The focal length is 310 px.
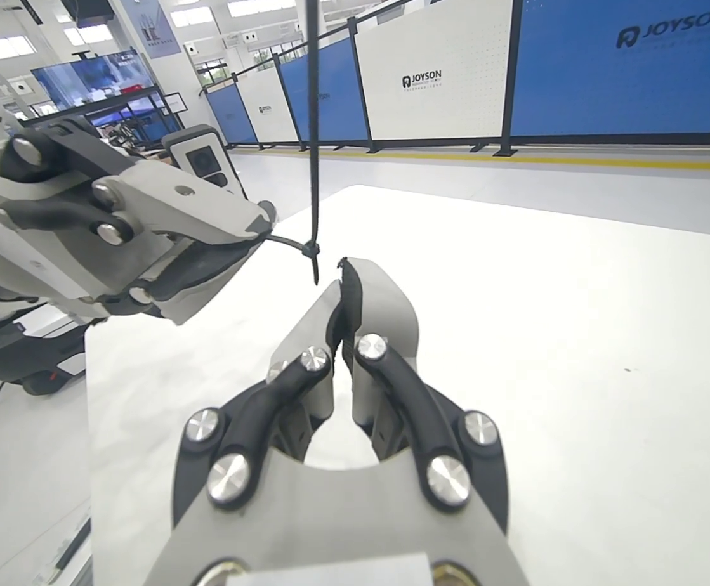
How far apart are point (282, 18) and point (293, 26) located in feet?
0.638

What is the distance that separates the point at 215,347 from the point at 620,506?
1.187 feet

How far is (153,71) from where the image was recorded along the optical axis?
12.507 ft

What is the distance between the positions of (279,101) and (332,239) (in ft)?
12.868

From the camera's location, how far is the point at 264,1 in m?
4.311

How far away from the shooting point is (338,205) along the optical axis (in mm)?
582

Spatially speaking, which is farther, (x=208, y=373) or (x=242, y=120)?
(x=242, y=120)

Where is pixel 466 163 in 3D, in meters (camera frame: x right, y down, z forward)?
(0.829, -0.956, 2.091)

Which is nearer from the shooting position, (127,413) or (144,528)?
(144,528)

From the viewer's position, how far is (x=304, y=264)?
0.434 meters

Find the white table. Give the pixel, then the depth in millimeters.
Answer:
(539, 345), 253 millimeters

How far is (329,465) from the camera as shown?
0.707 feet

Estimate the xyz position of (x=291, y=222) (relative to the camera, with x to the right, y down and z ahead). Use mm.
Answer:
(-125, -143, 568)

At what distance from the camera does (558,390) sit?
223mm

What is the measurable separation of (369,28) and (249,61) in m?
3.315

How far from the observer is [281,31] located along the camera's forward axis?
454.2cm

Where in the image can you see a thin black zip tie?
(313, 155)

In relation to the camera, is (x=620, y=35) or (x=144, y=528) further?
(x=620, y=35)

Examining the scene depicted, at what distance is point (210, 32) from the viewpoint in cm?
423.6
